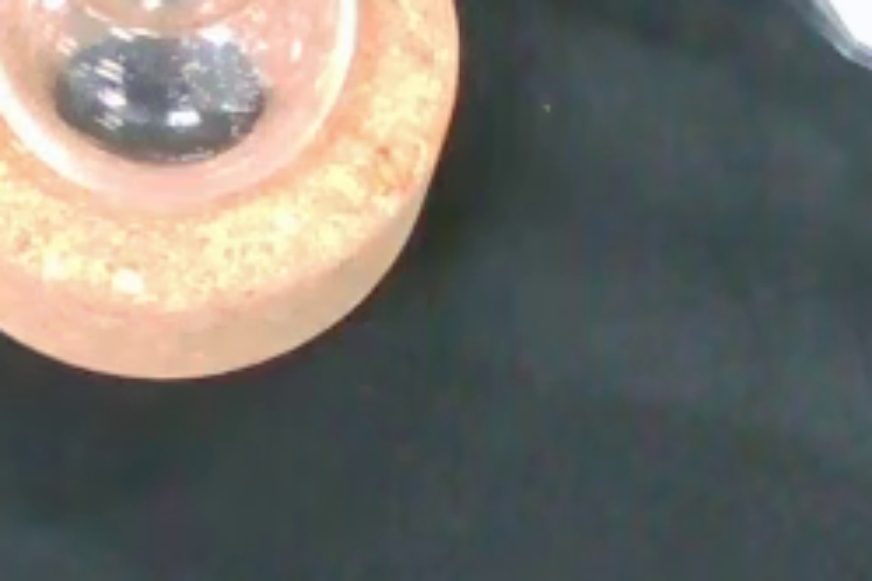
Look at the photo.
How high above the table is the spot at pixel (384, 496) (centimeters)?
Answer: It's 0.0 cm up.
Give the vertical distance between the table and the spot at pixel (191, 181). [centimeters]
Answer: Its height is 2.7 cm.
